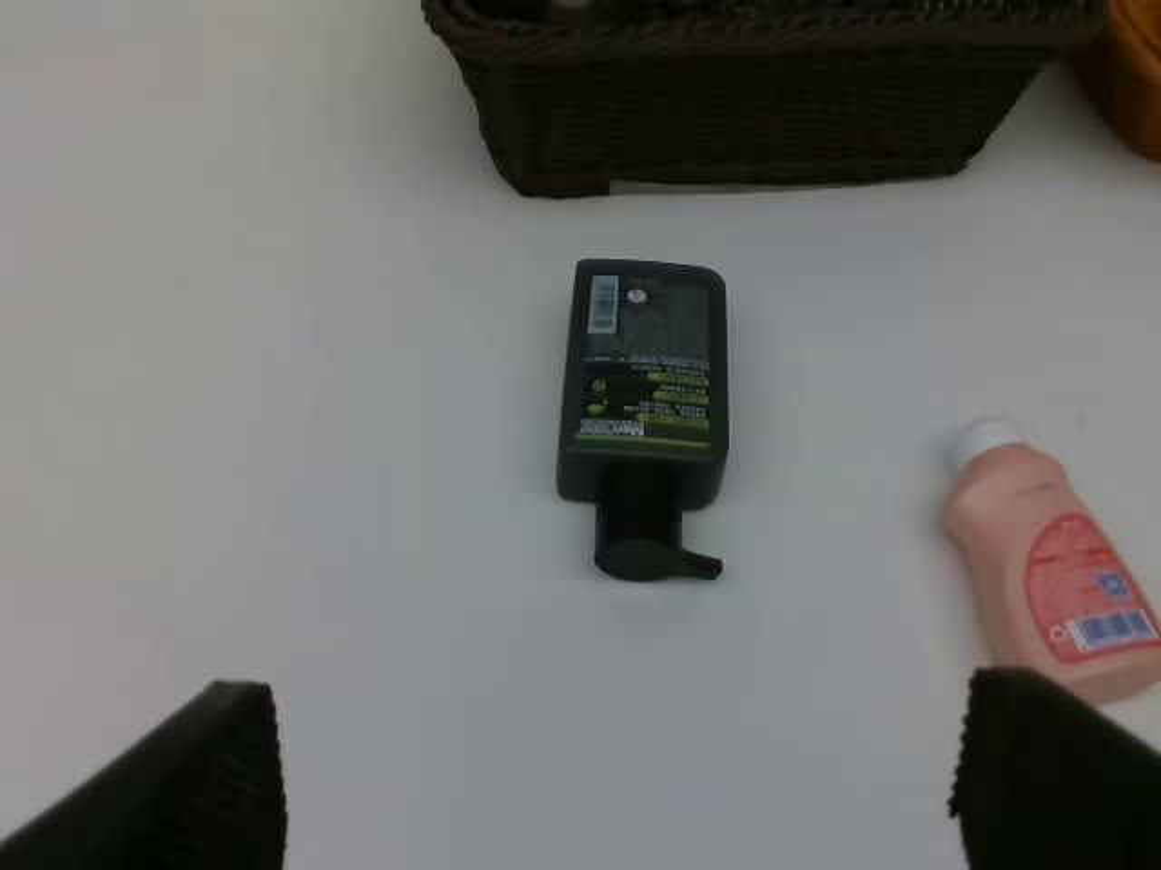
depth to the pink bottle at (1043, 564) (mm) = 388
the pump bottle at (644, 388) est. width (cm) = 6.3
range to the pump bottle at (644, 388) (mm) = 419
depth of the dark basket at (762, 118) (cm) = 49.4
